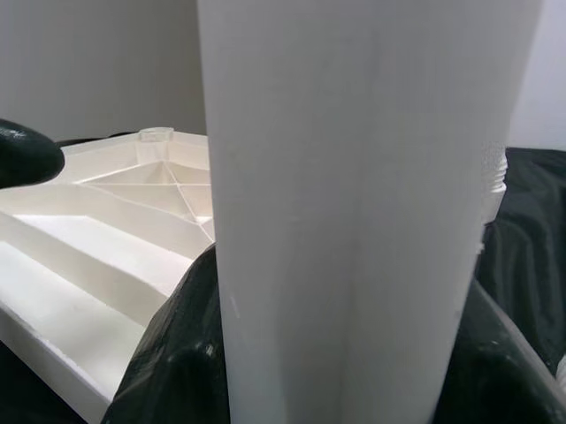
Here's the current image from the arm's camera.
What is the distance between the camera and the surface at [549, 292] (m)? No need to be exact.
Roughly 0.22 metres.

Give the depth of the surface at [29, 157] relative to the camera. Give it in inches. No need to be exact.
Looks like 4 inches.

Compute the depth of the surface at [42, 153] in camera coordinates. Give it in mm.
It's about 114 millimetres away.

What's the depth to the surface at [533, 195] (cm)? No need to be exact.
It's about 37 centimetres away.

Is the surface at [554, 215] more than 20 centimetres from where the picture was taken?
Yes.

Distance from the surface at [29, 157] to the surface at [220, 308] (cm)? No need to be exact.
approx 9 centimetres

